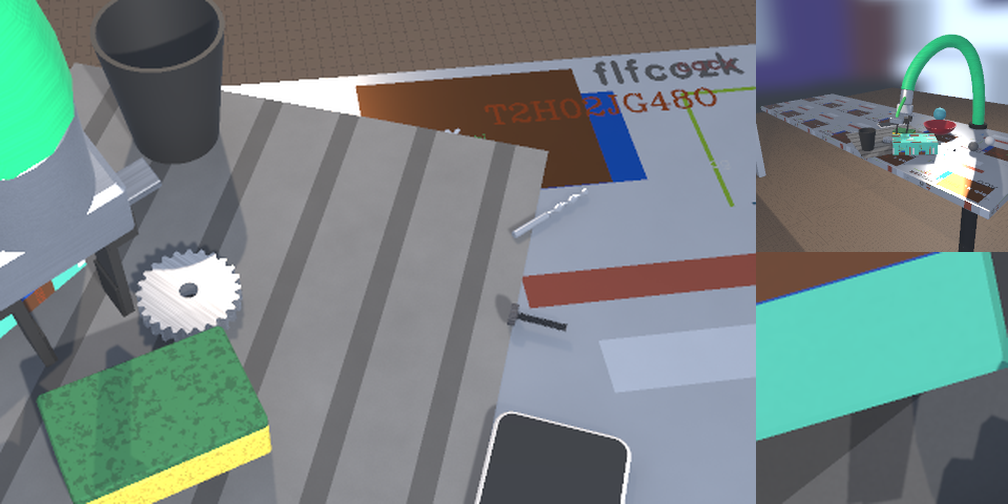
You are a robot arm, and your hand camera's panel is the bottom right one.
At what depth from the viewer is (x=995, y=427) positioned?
0.13 metres

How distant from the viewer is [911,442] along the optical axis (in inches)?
4.93

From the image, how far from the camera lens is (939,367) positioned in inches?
2.61

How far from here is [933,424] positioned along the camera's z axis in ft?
0.41
